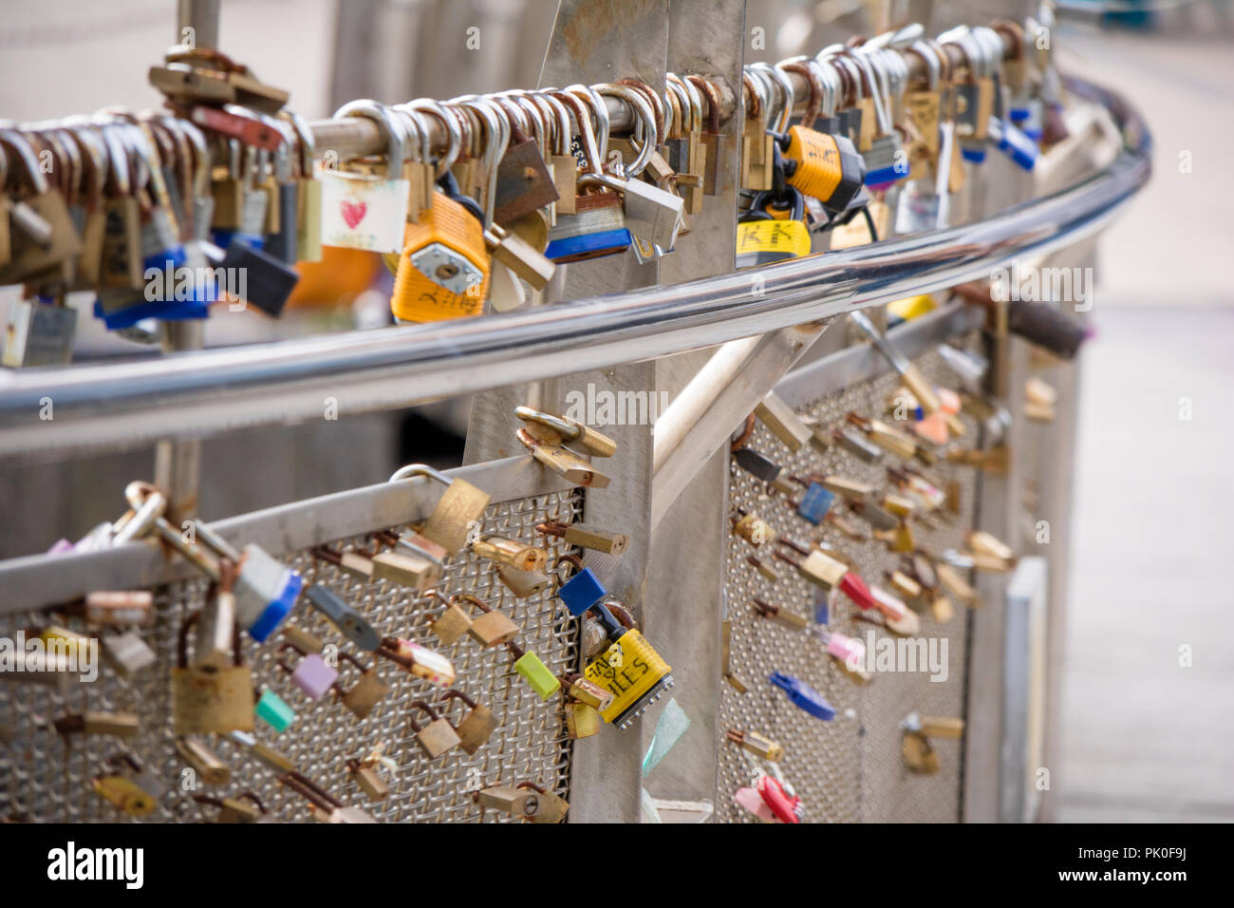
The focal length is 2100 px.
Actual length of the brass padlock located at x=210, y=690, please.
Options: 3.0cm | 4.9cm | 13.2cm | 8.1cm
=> 8.1cm
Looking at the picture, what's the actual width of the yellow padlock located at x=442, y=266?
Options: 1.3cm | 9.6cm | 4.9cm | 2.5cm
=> 4.9cm
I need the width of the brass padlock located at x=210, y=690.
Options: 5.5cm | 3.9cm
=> 3.9cm
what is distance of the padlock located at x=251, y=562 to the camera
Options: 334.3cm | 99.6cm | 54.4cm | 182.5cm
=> 99.6cm
